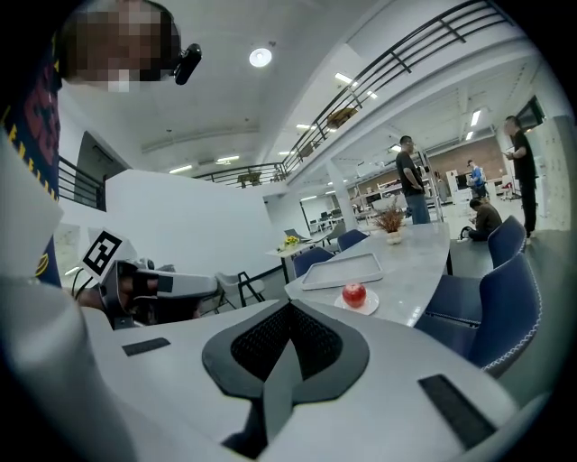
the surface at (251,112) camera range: 13.6 feet
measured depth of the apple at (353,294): 1.2 feet
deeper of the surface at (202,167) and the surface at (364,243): the surface at (202,167)
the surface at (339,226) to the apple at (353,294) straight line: 6.8 feet
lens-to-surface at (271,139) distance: 17.1 feet
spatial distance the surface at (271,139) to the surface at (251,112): 4.6 feet
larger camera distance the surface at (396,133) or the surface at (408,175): the surface at (396,133)
